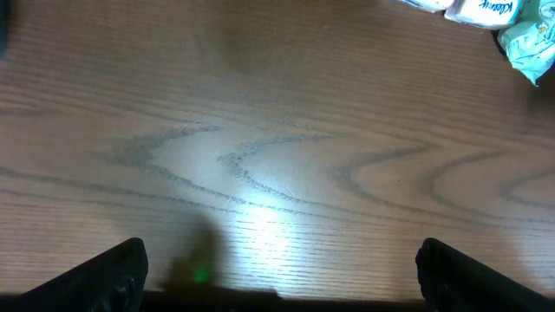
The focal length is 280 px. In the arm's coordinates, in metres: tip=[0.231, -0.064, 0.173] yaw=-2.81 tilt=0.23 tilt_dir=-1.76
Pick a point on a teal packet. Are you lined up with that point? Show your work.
Teal packet: pixel (526, 40)
Going straight down, the gripper lands at: (256, 143)
Gap right in the image ≈ 0.238 m
Gap up in the image ≈ 0.096 m
Image right, in the arm's axes = (cos(yaw), sin(yaw)) = (cos(-2.81), sin(-2.81)) = (-0.946, -0.326)
Image up, in the arm's axes = (-sin(yaw), cos(yaw)) = (0.326, -0.946)
Move = gap right · image right + gap up · image up = 0.238 · (-0.946, -0.326) + 0.096 · (0.326, -0.946) = (-0.194, -0.168) m
New position = tip + move = (0.231, -0.064) + (-0.194, -0.168) = (0.037, -0.232) m
Distance to move = √((-0.194)² + (-0.168)²) = 0.257 m
Lined up (within 0.02 m)? 0.257 ≥ 0.02, so no
